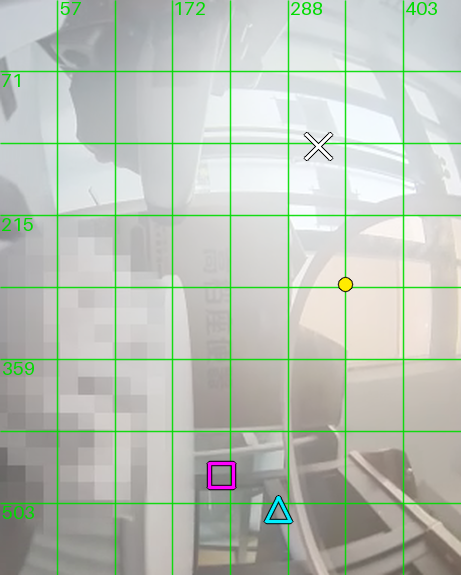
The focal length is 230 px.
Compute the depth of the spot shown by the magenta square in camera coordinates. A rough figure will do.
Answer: The depth of the spot shown by the magenta square is 573 mm.
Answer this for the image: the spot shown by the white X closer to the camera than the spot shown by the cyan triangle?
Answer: No.
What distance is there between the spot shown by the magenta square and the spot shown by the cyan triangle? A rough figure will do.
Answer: The segment joining the spot shown by the magenta square and the spot shown by the cyan triangle has a length of 218 mm.
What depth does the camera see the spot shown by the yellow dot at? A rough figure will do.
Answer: The spot shown by the yellow dot has a depth from the camera of 1832 mm.
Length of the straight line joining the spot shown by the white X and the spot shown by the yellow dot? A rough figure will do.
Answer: The actual distance between the spot shown by the white X and the spot shown by the yellow dot is close to 1164 mm.
